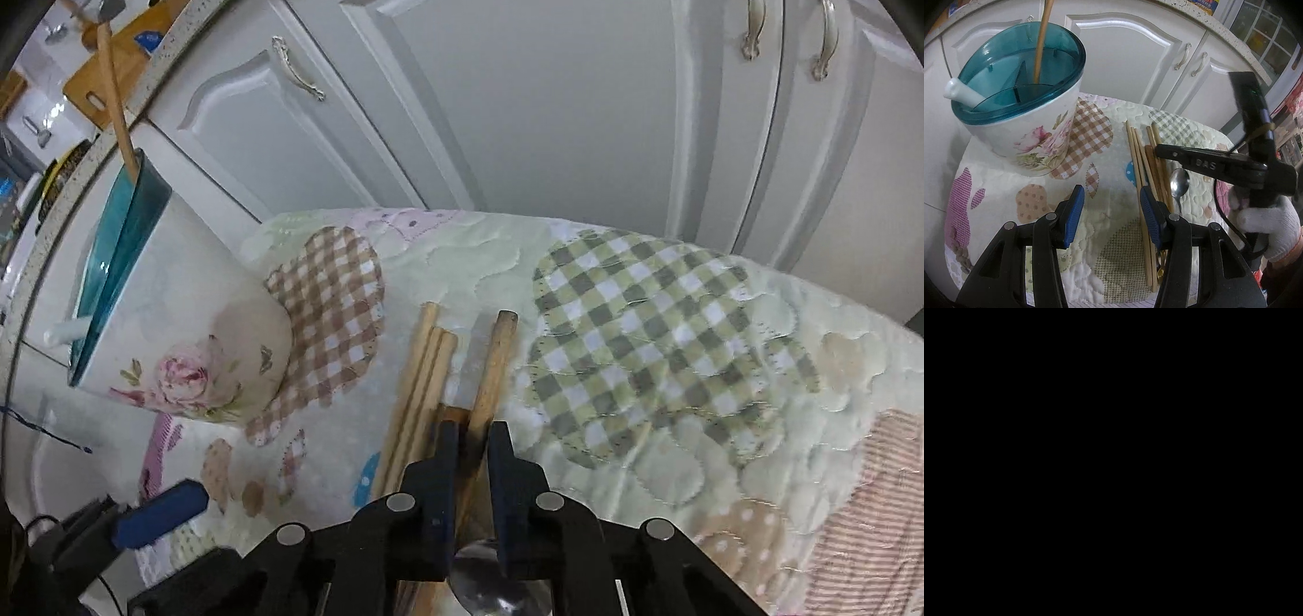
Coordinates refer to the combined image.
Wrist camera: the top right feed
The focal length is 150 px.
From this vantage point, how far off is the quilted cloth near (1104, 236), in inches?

5.6 in

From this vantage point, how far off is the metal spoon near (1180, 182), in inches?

6.9 in

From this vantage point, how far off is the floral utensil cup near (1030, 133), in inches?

3.3 in

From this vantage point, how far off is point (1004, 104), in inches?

3.8 in

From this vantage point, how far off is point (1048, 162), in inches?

5.6 in

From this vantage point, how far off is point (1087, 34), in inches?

11.1 in

